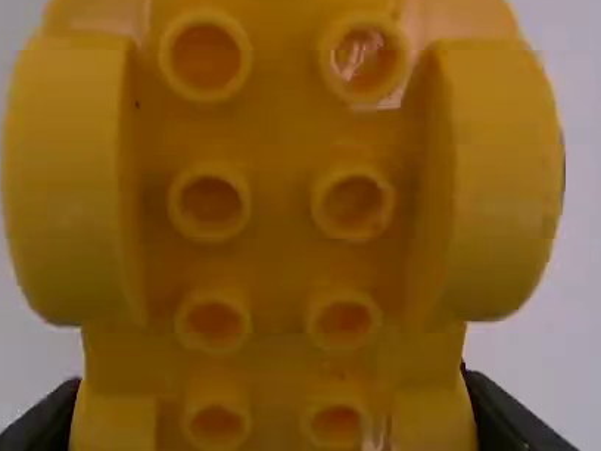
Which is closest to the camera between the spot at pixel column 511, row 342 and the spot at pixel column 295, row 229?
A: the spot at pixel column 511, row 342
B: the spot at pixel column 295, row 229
B
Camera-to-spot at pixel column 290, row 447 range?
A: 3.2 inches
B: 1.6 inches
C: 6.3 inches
A
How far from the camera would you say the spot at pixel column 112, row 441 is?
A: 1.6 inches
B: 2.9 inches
B
